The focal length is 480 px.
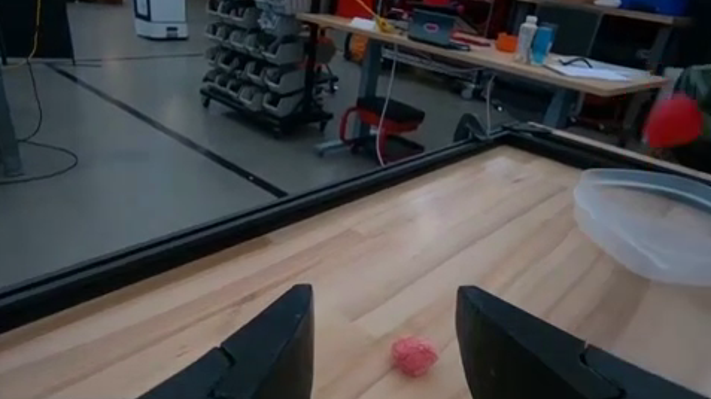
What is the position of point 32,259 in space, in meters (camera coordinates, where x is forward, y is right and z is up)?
(1.737, -1.202, -0.224)

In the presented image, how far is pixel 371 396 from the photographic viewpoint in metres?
0.279

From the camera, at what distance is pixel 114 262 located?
1.115ft

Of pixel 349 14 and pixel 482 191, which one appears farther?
pixel 349 14

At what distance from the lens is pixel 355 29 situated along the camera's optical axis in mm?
2566

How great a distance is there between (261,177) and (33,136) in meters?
1.389

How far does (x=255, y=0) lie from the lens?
3.090m

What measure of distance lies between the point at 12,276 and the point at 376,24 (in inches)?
81.24

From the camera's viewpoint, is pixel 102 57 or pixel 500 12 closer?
pixel 500 12

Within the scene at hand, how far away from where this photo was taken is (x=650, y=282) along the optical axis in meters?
0.441

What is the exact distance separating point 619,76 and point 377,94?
1630 millimetres

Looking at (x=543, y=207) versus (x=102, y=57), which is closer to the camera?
(x=543, y=207)

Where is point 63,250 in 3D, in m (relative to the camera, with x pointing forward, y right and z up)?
(1.814, -1.129, -0.198)

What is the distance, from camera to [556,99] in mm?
2186

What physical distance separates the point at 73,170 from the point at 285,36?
58.61 inches

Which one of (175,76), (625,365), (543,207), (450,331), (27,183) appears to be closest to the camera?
(625,365)

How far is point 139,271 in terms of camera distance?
348mm

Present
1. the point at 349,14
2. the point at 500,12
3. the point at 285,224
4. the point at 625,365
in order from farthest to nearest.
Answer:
1. the point at 500,12
2. the point at 349,14
3. the point at 285,224
4. the point at 625,365

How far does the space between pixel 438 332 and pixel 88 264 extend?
25.2cm

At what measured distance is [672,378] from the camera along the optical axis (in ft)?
1.066

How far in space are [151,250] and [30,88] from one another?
4.017 metres

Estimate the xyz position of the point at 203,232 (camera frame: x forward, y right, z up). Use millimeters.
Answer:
(392, -125, -28)

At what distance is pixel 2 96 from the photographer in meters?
2.230
